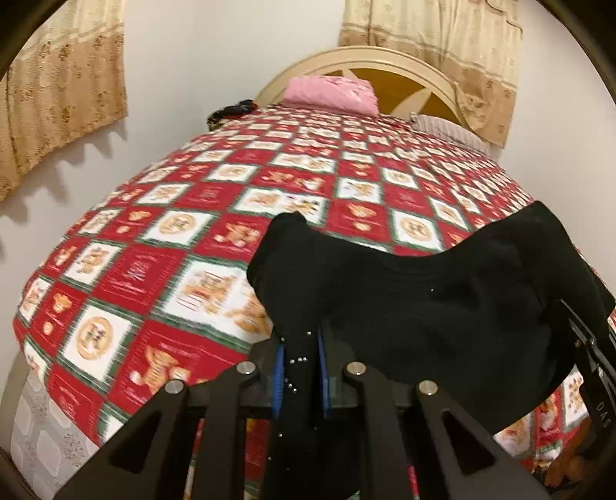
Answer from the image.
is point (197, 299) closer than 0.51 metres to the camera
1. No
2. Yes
2
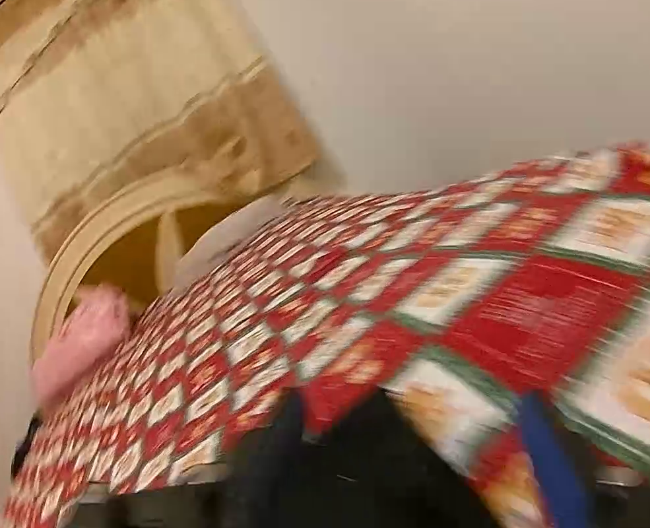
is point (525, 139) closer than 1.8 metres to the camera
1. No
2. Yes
2
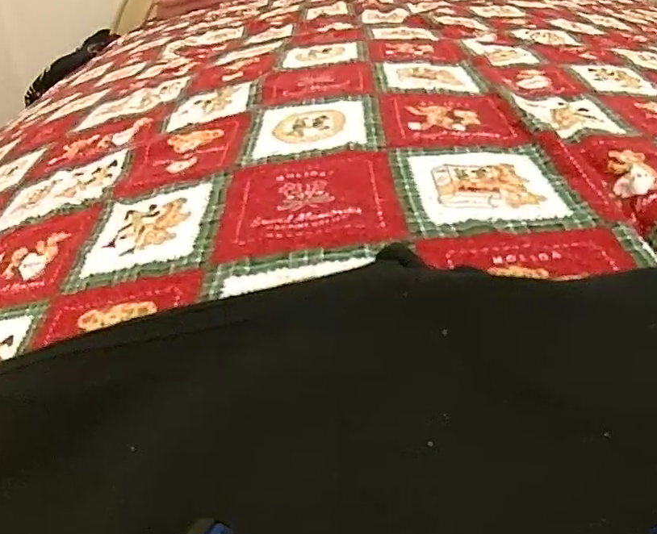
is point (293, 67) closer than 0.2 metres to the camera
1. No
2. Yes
1
